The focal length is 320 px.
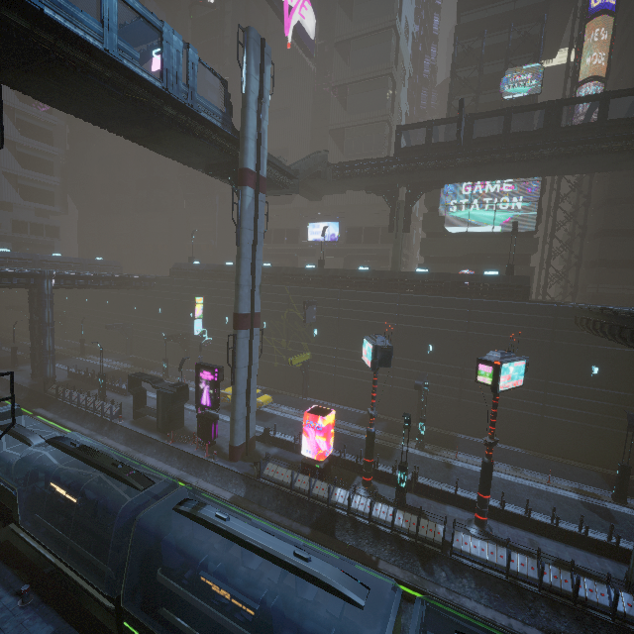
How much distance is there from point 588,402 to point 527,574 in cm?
1573

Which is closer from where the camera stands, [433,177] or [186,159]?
[186,159]

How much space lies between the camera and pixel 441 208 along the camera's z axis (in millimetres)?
37156

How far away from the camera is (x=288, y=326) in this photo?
35.4m

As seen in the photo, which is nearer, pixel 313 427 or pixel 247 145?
pixel 247 145

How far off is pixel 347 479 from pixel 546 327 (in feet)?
63.2

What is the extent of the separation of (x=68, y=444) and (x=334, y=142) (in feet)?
158

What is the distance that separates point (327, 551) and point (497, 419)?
18.6 meters

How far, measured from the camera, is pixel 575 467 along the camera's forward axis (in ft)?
77.7

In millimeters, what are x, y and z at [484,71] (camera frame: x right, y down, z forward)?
(18854, -27530, 35594)

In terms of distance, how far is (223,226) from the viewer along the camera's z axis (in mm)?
57531

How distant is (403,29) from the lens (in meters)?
45.8

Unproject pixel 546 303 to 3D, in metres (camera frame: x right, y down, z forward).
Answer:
(18.04, -1.05, 24.94)

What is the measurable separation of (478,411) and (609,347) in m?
10.4

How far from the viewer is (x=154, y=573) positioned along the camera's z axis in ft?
35.1

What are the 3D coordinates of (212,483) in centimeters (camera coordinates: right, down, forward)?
(-651, 1040, 1975)

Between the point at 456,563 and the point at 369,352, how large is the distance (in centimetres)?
1066

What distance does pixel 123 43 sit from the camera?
1358 cm

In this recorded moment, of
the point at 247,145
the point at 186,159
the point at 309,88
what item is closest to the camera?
the point at 247,145

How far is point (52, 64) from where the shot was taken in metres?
12.2

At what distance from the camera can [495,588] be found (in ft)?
45.8

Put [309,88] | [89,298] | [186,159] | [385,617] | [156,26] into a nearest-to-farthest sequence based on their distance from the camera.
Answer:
1. [385,617]
2. [156,26]
3. [186,159]
4. [309,88]
5. [89,298]
